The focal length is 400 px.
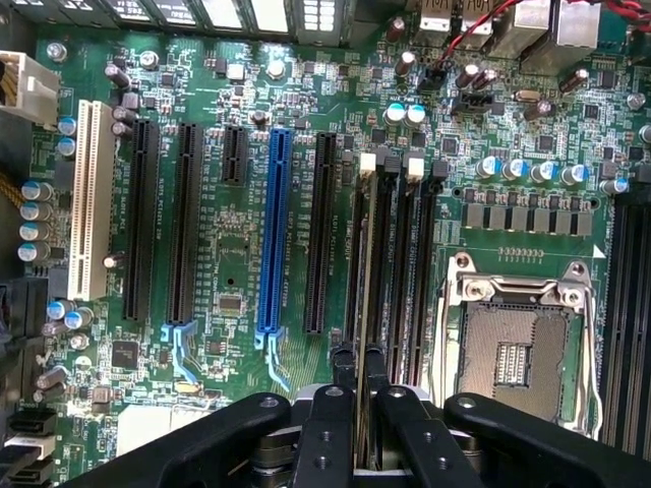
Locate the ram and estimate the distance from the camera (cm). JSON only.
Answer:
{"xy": [363, 255], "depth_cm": 18.5}

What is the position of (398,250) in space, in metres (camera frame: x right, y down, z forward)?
(0.034, 0.001, 0.184)

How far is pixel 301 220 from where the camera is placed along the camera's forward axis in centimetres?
18.7

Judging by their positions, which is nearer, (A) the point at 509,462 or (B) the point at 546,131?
(A) the point at 509,462

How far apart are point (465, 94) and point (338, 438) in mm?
156

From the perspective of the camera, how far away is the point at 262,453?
0.10 m

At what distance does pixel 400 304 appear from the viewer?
18.5 centimetres

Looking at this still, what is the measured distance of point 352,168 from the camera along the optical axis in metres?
0.19

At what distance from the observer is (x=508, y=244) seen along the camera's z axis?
189 millimetres

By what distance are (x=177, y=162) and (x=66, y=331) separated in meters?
0.10

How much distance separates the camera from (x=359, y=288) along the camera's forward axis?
0.19 m

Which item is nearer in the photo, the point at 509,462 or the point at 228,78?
the point at 509,462

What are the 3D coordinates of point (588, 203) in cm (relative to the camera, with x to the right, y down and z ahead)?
(12.6, -2.1, 18.9)

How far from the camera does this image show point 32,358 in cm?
17.6

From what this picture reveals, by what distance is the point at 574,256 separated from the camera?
0.19m

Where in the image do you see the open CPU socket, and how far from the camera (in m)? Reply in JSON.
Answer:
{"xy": [514, 356], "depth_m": 0.189}

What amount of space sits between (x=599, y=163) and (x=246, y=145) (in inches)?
6.60

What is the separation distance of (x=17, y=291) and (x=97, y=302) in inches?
1.21
